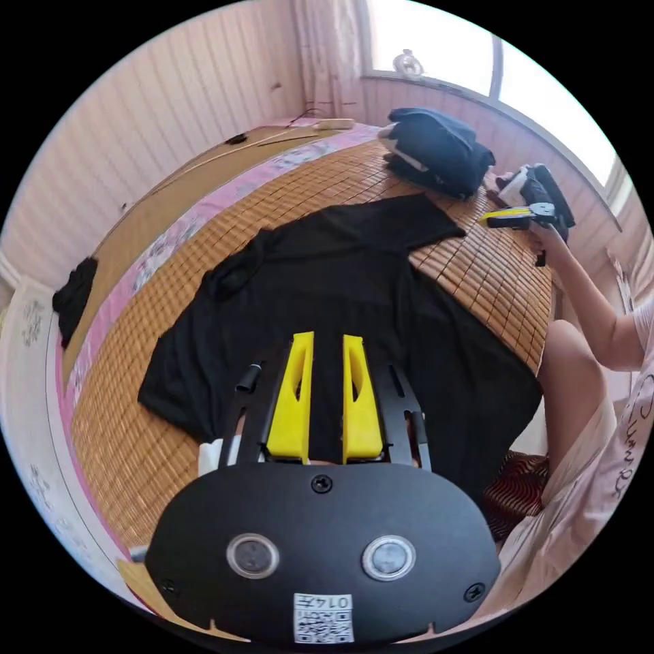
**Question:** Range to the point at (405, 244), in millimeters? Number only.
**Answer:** 340

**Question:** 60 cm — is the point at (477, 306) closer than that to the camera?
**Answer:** yes

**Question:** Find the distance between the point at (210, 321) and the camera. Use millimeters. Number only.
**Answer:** 310

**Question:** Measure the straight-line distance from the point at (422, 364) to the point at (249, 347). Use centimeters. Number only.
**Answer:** 26.7

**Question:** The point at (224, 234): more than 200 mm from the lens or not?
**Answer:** yes

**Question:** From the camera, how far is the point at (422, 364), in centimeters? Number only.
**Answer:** 26.0

